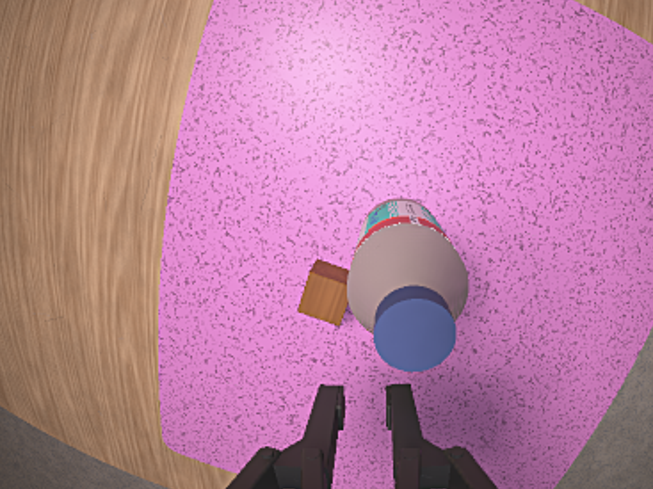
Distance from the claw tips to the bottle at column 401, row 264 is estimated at 57 mm.
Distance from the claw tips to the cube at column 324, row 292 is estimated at 115 mm.
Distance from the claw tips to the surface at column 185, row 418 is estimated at 284 mm.
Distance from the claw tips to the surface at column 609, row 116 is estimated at 267 mm.
